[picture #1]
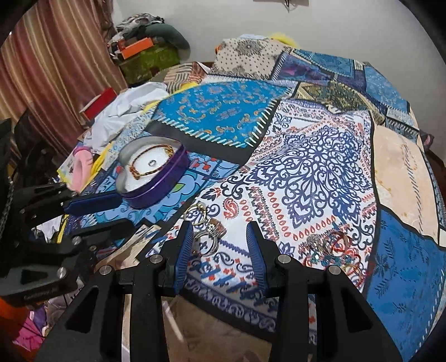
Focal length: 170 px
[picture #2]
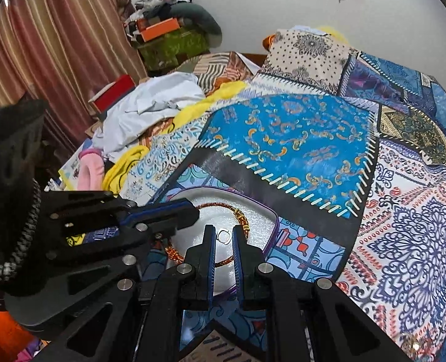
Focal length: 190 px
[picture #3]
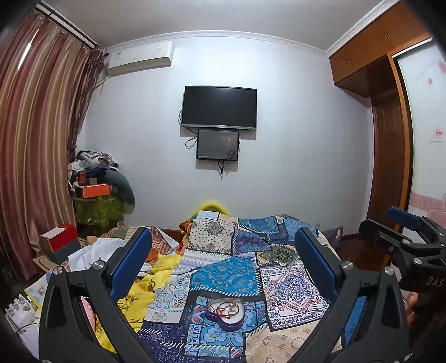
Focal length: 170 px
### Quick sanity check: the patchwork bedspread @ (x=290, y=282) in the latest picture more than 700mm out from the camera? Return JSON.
{"value": false}

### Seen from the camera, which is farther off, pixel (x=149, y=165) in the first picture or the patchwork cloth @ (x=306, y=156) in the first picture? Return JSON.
{"value": "pixel (x=149, y=165) in the first picture"}

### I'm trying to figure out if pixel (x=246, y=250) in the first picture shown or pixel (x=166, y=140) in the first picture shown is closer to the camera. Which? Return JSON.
{"value": "pixel (x=246, y=250) in the first picture shown"}

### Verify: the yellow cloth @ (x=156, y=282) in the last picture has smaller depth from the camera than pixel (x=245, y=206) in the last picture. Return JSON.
{"value": true}

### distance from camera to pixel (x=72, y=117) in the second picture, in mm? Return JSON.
{"value_mm": 1156}

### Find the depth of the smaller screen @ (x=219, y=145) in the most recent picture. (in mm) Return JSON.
{"value_mm": 1617}

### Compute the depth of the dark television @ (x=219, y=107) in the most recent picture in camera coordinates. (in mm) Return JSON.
{"value_mm": 1586}

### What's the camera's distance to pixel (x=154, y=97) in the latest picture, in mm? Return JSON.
{"value_mm": 1623}

